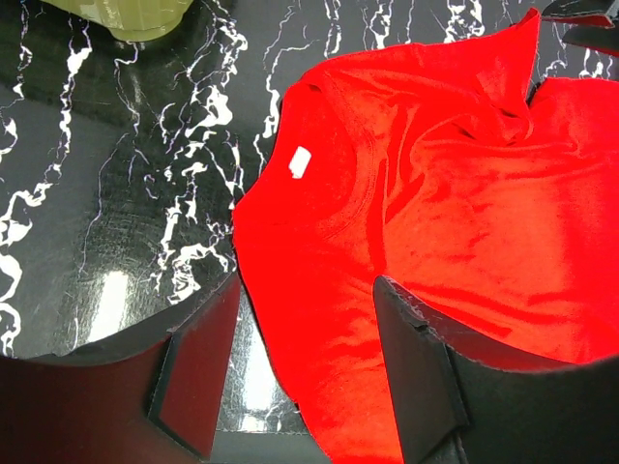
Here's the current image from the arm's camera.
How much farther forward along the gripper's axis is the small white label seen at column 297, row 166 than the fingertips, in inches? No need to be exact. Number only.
8
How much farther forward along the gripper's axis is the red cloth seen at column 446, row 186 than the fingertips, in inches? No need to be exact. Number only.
9
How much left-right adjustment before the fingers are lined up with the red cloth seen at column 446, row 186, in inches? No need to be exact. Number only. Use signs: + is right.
6
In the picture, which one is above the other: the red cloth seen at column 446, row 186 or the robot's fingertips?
the red cloth seen at column 446, row 186
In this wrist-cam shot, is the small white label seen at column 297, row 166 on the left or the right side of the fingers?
left
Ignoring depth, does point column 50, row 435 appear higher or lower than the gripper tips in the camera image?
lower
